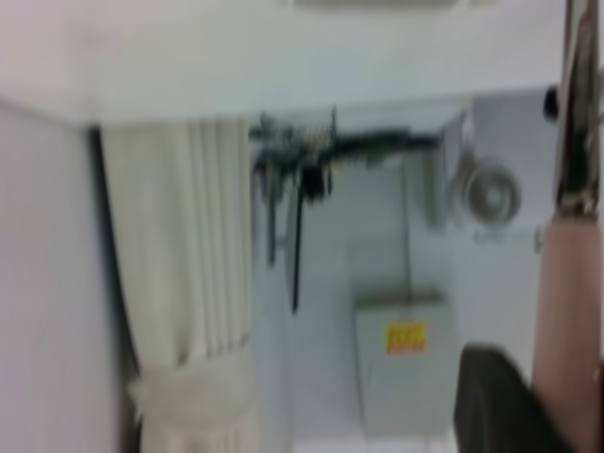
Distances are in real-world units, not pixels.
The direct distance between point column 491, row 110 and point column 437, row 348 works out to 112 cm.
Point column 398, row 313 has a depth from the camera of 275 cm.
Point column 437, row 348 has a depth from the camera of 275 cm.
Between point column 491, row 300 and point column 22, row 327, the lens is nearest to point column 22, row 327.
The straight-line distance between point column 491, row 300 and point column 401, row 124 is 167 cm.
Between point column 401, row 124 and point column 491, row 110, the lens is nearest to point column 401, row 124.
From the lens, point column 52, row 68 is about 45 cm away.
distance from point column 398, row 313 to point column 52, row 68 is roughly 246 cm
